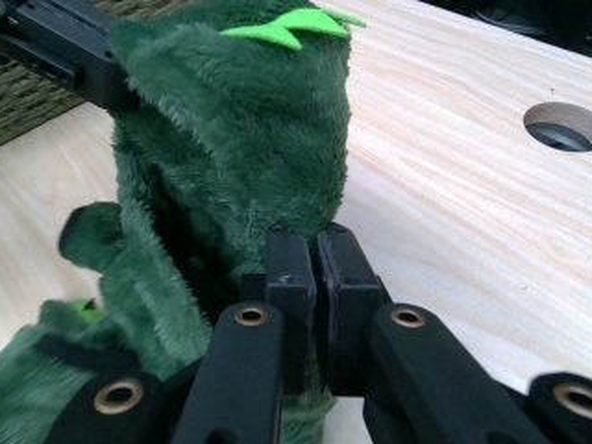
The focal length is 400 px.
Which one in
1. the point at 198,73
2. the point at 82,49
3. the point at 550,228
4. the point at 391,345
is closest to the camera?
the point at 391,345

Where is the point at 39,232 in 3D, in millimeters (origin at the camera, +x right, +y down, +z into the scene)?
(-165, 7, 246)

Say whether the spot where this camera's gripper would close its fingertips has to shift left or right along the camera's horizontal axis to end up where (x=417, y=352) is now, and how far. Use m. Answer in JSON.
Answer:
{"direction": "right", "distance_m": 0.018}

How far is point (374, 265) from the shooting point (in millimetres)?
222

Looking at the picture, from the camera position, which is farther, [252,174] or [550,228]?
[550,228]

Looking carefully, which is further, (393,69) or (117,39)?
(393,69)

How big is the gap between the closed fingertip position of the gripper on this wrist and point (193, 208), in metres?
0.040

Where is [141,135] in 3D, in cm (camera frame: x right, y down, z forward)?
(-5.0, -2.8, 12.7)

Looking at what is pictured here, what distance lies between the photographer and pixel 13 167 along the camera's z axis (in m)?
0.283

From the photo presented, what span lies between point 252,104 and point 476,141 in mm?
224

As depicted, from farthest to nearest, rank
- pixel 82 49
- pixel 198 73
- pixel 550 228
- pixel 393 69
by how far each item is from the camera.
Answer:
pixel 393 69 → pixel 550 228 → pixel 82 49 → pixel 198 73

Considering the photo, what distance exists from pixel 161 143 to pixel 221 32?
0.045 metres

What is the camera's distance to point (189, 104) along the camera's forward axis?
8.9 cm

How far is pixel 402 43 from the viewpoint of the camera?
1.138 feet

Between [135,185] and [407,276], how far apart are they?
5.80 inches

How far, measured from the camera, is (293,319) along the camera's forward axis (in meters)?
0.076

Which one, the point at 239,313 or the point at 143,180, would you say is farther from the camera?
the point at 143,180

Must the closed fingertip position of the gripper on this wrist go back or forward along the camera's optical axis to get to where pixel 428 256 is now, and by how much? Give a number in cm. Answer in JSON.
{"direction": "forward", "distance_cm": 11.1}

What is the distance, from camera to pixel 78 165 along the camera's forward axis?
280 millimetres

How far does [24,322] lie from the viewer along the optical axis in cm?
20.9

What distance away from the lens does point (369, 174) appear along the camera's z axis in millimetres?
261

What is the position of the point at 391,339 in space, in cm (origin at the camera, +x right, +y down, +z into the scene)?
(1.5, 1.8, 6.4)

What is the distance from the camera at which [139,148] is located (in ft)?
0.435

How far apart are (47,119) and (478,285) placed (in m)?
0.331

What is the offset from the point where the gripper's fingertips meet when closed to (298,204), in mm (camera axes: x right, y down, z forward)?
(0, -11, -11)

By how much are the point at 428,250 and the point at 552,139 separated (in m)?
0.132
